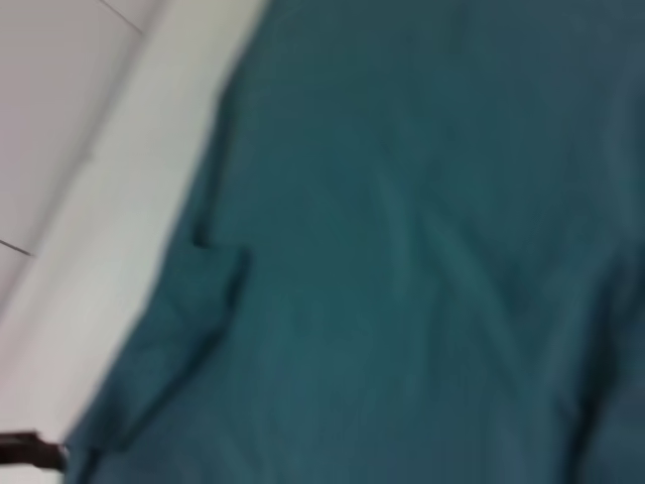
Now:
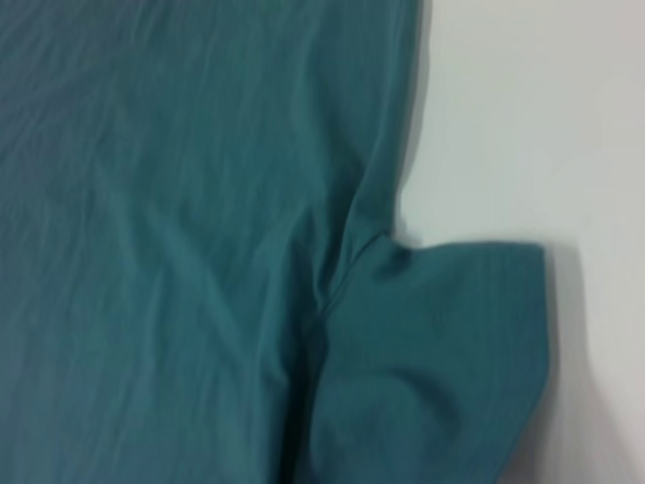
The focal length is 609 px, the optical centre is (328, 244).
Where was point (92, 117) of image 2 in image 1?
[385, 122]
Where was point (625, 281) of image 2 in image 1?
out of view
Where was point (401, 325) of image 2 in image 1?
out of view
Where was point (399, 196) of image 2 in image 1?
out of view
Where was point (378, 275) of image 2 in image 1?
out of view
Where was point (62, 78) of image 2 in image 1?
[355, 77]
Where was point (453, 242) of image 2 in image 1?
out of view
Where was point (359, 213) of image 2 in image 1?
out of view
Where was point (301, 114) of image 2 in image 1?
[630, 162]
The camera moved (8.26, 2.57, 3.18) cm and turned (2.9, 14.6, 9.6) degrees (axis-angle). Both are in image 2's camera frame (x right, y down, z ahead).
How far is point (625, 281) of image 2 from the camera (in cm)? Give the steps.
In image 1: out of view, so can't triangulate
Depth by eye ≈ 22.1 cm
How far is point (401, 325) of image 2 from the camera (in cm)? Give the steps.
In image 1: out of view, so can't triangulate
Depth by eye ≈ 25.9 cm
